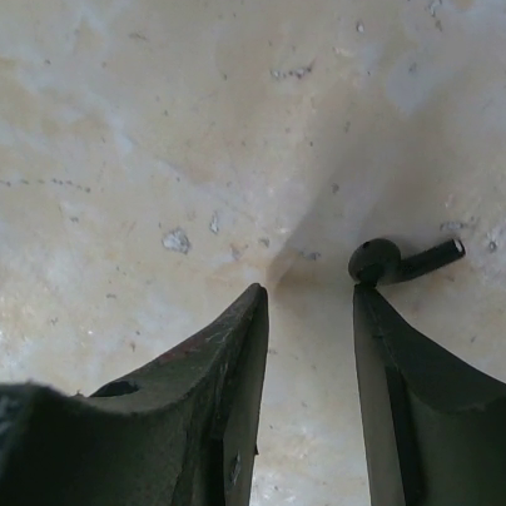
Q1. Where does the tiny black earbud at pixel (377,262) sit laterally compared with the fingertips?
A1. Right 1.9 cm.

